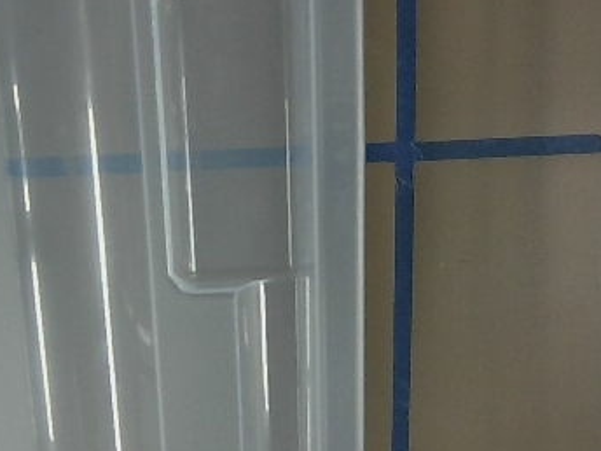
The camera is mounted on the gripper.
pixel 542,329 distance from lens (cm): 46
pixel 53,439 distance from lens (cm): 43
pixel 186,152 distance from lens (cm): 41
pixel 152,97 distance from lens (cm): 40
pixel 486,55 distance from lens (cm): 42
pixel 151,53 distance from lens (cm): 39
